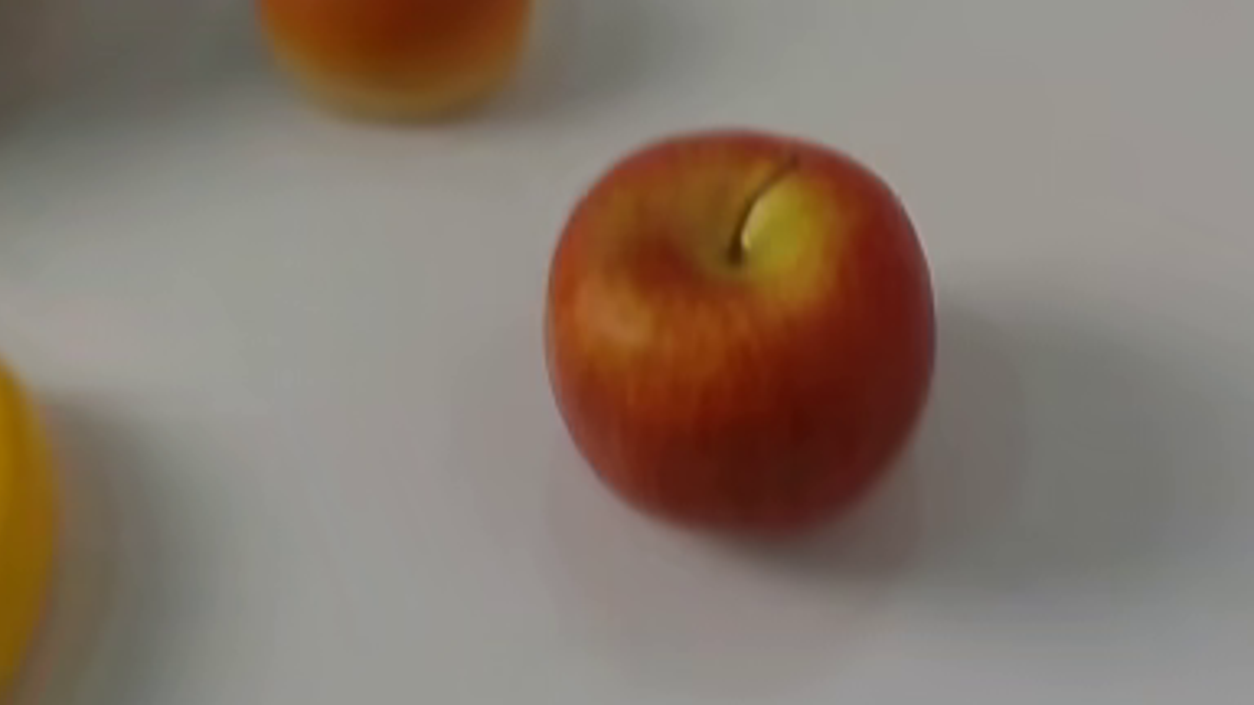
Quick check: width of the red apple seen at (739, 334)?

~0.074 metres.

Depth of the red apple seen at (739, 334) from the viewer?

~0.365 metres.

